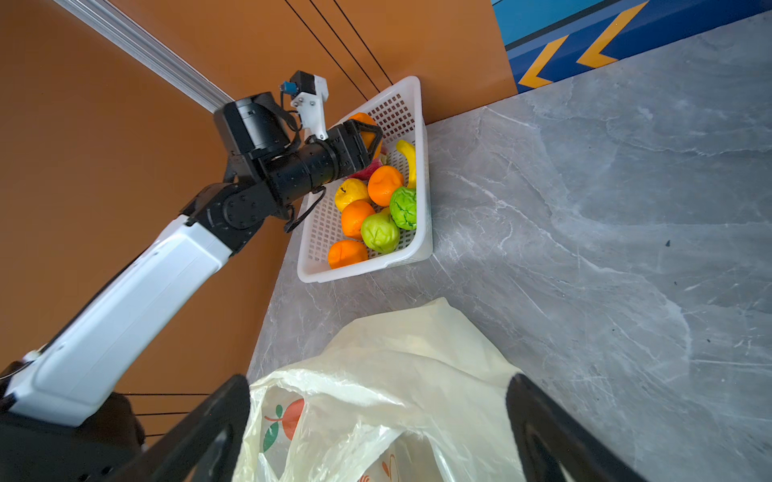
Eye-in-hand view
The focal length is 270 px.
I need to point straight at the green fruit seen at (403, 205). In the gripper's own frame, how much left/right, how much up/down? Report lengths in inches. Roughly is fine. 2in right, then 3in down
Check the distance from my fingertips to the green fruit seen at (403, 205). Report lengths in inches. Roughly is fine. 15in
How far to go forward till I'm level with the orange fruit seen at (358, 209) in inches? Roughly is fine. 17in
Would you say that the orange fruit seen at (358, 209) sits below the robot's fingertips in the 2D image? No
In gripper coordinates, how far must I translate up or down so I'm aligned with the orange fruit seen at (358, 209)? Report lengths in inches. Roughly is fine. 4in down
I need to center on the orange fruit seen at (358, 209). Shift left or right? Left
